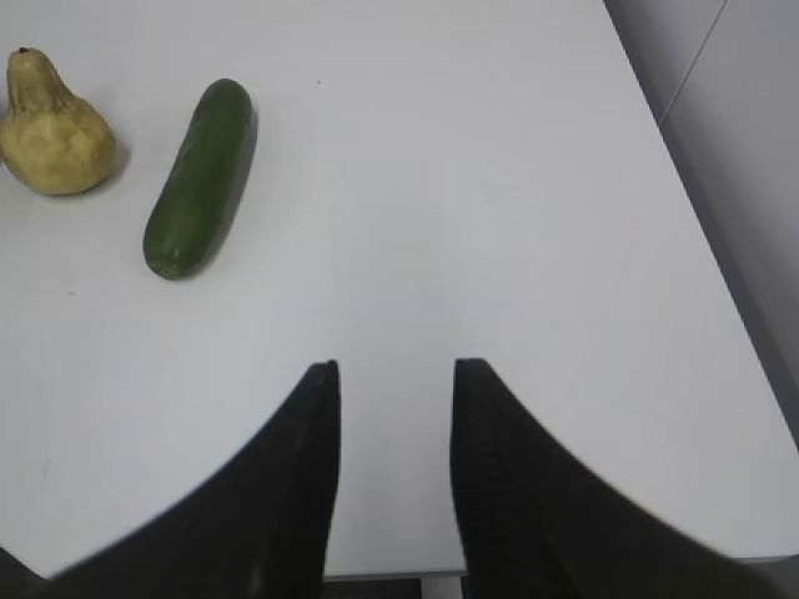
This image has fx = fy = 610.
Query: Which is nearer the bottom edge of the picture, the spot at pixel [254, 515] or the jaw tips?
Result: The spot at pixel [254, 515].
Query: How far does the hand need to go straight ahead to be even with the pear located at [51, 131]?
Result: 294 millimetres.
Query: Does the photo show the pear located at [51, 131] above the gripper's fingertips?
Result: Yes.
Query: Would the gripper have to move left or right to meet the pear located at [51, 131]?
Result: Left.
